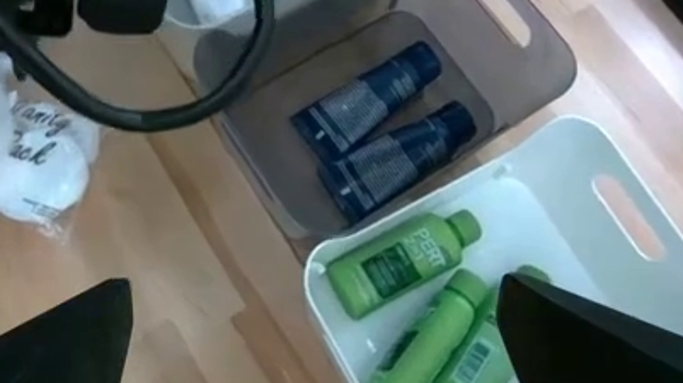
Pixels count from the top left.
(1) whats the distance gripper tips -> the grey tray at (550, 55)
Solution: 0.294 metres
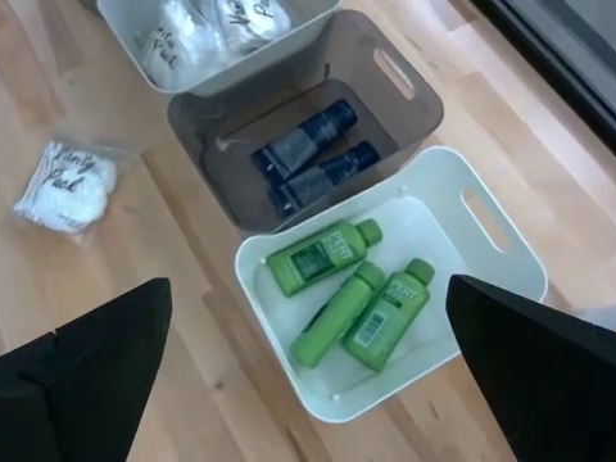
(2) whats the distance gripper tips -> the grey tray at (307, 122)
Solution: 0.310 metres
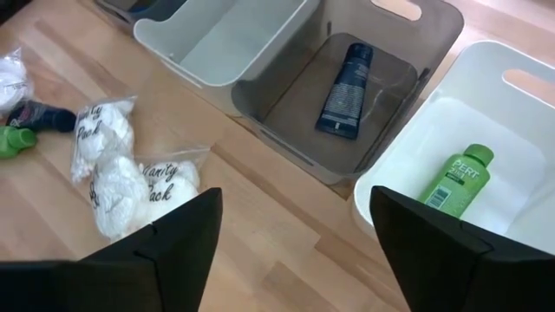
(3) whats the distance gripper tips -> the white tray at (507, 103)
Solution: 0.276 metres
